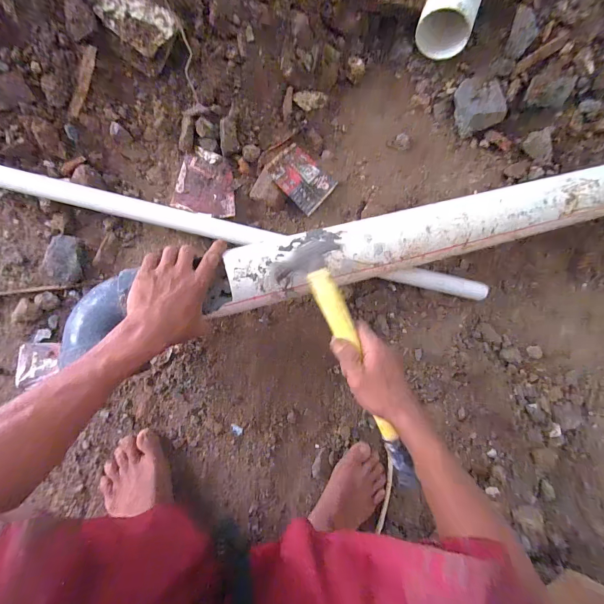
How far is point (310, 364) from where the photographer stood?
548 millimetres

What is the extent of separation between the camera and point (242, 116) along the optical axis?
523mm

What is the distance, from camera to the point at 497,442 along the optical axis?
0.555m

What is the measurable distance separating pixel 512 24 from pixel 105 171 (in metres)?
0.769

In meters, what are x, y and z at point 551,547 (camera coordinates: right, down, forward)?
(0.400, 0.394, 0.499)

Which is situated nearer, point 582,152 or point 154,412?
point 154,412

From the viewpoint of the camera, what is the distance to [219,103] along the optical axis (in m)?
0.508

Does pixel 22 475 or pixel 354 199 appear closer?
pixel 22 475

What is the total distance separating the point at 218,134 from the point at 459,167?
1.537 feet

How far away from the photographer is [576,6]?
562 mm

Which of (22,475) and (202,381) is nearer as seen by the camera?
(22,475)

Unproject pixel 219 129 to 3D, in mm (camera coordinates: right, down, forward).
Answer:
(-138, -288, 519)

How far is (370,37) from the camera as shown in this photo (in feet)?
1.940

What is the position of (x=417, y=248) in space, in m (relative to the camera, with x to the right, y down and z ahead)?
(0.170, -0.079, 0.456)

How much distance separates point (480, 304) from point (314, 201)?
357 mm

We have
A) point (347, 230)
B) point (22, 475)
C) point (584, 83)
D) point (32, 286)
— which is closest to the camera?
point (22, 475)

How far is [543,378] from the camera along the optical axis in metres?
0.594

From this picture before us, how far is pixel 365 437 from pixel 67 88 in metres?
0.731

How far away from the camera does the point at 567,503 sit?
57.0 centimetres

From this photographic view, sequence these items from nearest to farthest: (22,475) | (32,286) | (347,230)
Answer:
(22,475) < (347,230) < (32,286)

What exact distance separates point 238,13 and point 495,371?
73.0cm

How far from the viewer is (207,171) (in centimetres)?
52.9

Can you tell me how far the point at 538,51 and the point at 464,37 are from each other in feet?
0.543
